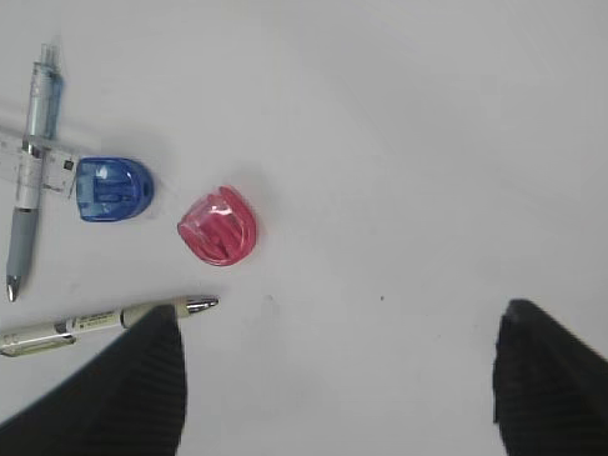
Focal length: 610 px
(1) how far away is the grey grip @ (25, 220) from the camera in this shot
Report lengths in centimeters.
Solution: About 35.5 centimetres from the camera.
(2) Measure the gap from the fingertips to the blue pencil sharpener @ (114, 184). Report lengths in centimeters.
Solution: About 25.6 centimetres.
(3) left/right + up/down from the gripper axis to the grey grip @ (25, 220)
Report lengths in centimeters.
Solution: You'd move 17.5 centimetres left and 8.9 centimetres down.
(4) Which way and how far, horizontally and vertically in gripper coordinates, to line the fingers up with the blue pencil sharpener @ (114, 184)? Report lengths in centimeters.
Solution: It's 12.0 centimetres left and 6.5 centimetres down.
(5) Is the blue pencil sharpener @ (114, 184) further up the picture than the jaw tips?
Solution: Yes.
